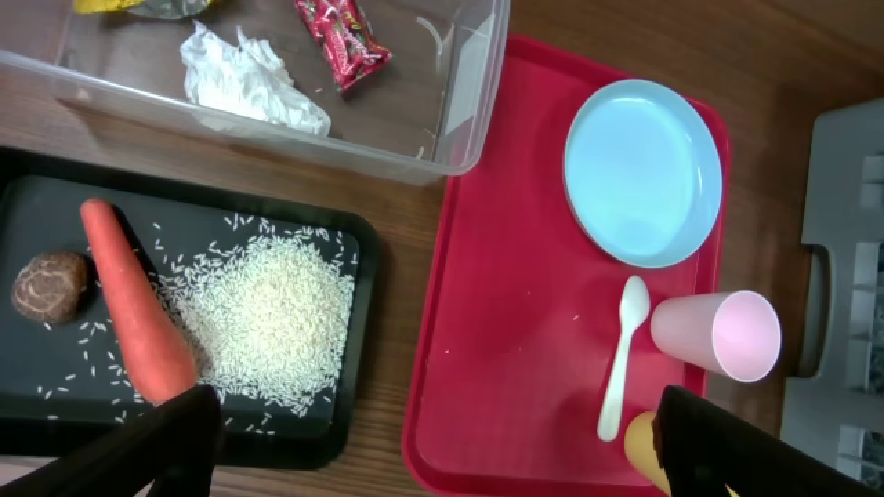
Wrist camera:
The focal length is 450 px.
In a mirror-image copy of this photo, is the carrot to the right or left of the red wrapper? right
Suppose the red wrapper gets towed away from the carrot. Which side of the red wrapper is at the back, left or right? left
